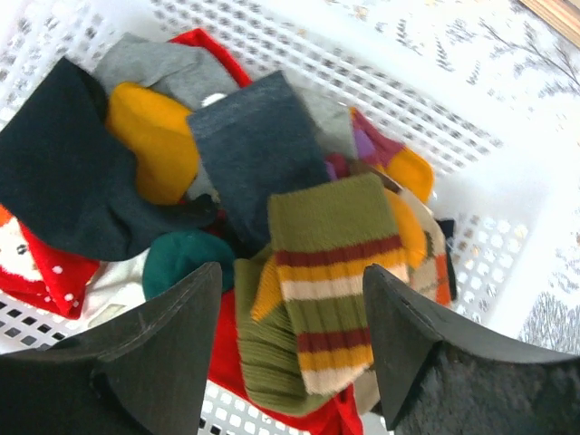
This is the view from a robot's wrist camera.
[request] Pick the nearer of the spot at pixel (214, 400) and the spot at pixel (369, 40).
[reply] The spot at pixel (369, 40) is nearer.
[request] Pick the nearer of the spot at pixel (270, 74) and the spot at pixel (397, 255).
[reply] The spot at pixel (397, 255) is nearer.
[request] Pick the nearer of the spot at pixel (439, 163) and the spot at pixel (310, 225).
[reply] The spot at pixel (310, 225) is nearer.
[request] Tell me the distance between the camera and the spot at pixel (251, 189).
[reply] Approximately 26.7 centimeters.
[request] How much distance lies between the spot at pixel (369, 40) and the spot at pixel (310, 225), point to point?
[reply] I'd say 10.9 centimeters.
[request] In three-dimensional space, how far apart are the spot at pixel (251, 189) and the spot at pixel (439, 163)?
[reply] Straight line: 14.2 centimeters.
